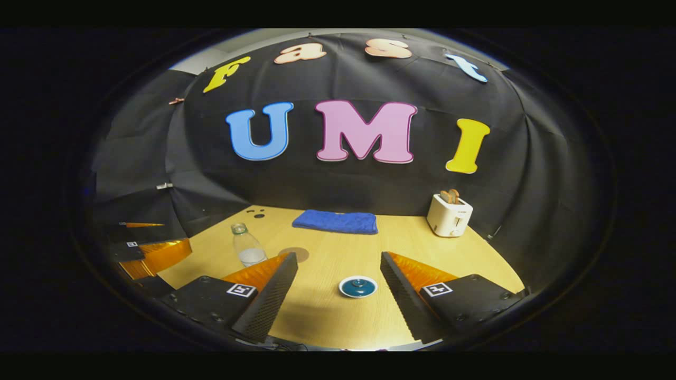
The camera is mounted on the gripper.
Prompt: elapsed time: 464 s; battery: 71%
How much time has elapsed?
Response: 464 s

Prompt: Find the depth of the worktop at (327, 311). Give it in mm.
Response: 270

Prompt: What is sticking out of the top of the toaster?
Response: Brown slices that look like bread

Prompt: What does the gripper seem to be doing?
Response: Reaching towards a small round blue-and-white item

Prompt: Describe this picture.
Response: A fisheye view shows two gripper fingers over a light wooden table with a bottle, a folded blue cloth and a white toaster, in front of a black backdrop with colourful letters.

